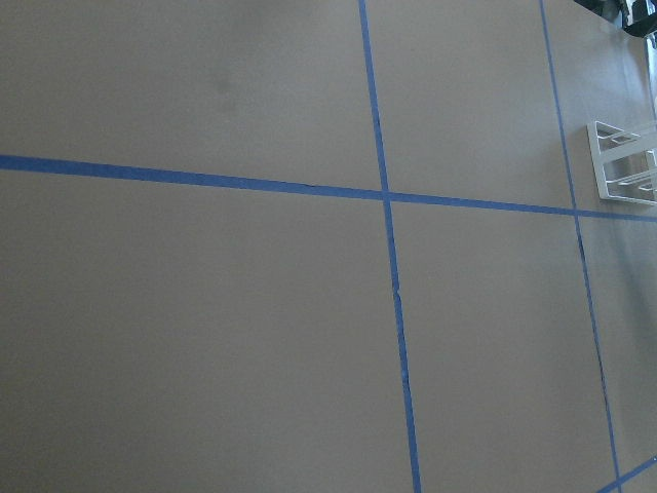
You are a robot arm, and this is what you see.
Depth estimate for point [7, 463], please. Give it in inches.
11.3 in

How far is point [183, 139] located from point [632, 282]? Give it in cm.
77.8 cm

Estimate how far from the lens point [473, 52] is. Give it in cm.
65.1 cm

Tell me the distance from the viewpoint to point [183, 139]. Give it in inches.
15.3 in

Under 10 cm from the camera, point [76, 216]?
no

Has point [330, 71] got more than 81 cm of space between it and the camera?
no

